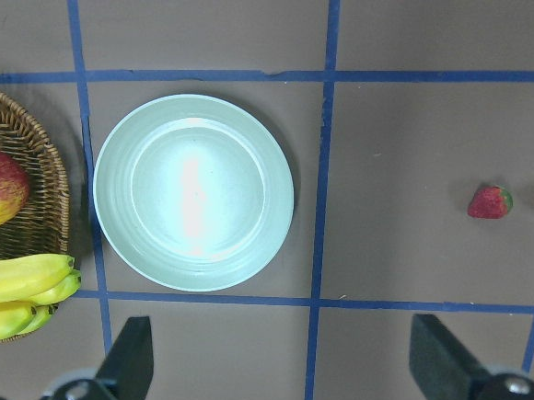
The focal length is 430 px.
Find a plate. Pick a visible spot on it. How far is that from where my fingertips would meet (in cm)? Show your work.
Where the fingertips would meet: pixel (280, 323), depth: about 15.9 cm
Plate: pixel (193, 186), depth: about 43.6 cm
Forward = object depth - fingertip depth = 43.6 - 15.9 = 27.7 cm
Right of the fingertips: about -6.8 cm
Down from the fingertips: about -7.2 cm
Total distance = sqrt(forward^2 + right^2 + down^2) = sqrt(27.7^2 + (-6.8)^2 + (-7.2)^2) = 29.4 cm
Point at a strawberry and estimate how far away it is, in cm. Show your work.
Location: (493, 201)
Edge pixels: (490, 187), (490, 218)
Apparent size = 218 - 187 = 31 px
Real size: about 3.0 cm
Depth = focal length * real size / apparent size = 430 * 3.0 / 31 = 41.6 cm
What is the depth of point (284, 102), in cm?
41.2
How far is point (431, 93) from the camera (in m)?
0.401
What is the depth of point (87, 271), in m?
0.482
